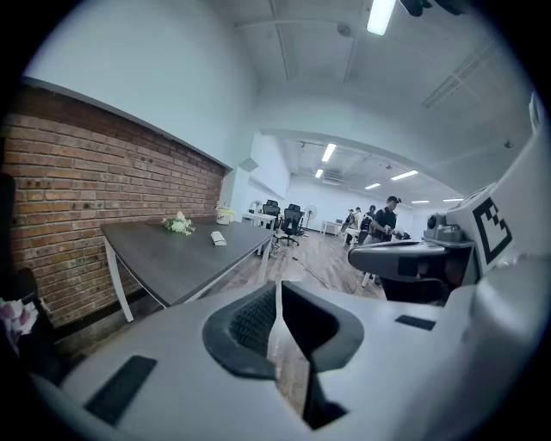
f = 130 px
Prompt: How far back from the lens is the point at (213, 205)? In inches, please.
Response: 65.4 inches.

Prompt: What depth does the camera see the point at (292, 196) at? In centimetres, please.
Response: 557.5 centimetres from the camera.

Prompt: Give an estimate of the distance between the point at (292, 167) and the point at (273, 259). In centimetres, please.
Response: Around 433.7 centimetres, point to point.

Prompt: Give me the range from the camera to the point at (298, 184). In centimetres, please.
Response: About 550.6 centimetres from the camera.

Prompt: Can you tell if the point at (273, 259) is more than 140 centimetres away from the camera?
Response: yes

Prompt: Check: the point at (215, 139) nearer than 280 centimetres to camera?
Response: yes

